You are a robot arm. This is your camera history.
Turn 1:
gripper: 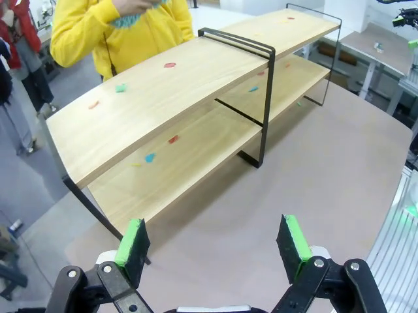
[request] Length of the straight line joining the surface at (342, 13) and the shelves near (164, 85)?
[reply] About 188.2 centimetres
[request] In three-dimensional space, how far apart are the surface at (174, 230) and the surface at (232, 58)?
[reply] About 43.8 centimetres
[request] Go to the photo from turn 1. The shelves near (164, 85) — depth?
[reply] About 38.6 centimetres
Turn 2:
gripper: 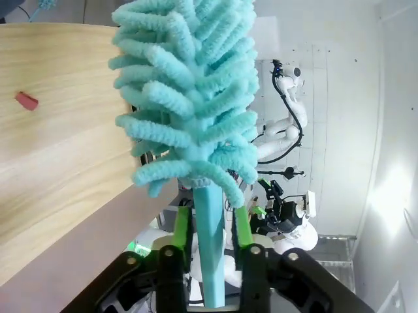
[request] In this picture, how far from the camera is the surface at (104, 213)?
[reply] About 65.6 centimetres
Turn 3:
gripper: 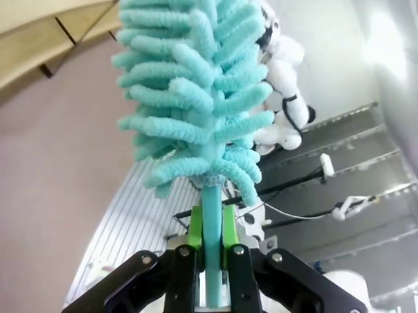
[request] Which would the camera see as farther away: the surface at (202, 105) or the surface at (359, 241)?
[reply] The surface at (359, 241)
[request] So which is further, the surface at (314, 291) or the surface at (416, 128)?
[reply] The surface at (416, 128)
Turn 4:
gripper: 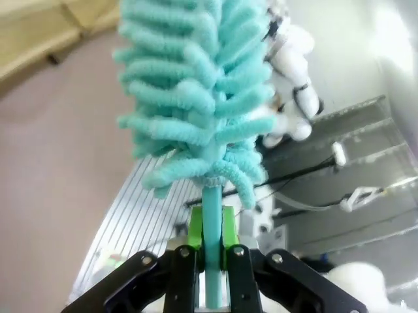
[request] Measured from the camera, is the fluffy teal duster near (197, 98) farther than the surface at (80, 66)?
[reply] No
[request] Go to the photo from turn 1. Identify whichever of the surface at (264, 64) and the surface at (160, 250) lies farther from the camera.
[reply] The surface at (160, 250)
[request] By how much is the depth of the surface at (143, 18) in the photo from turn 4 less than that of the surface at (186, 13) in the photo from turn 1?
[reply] 65.2 centimetres
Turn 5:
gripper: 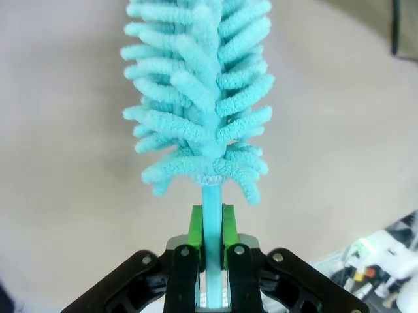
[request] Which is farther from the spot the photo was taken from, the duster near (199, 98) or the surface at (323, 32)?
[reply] The surface at (323, 32)
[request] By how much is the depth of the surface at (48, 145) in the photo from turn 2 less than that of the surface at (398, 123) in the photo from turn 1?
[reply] 33.3 centimetres
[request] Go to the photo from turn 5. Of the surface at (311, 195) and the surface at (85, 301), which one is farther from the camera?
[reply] The surface at (311, 195)
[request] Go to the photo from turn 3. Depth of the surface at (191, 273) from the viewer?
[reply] About 9.2 centimetres
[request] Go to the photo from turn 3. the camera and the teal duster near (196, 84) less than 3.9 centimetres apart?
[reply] No
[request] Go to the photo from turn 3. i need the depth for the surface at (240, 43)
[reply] About 9.1 centimetres
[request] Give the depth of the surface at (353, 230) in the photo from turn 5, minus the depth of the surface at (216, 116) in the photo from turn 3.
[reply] 33.0 centimetres
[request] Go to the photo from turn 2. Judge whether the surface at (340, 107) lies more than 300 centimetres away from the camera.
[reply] Yes
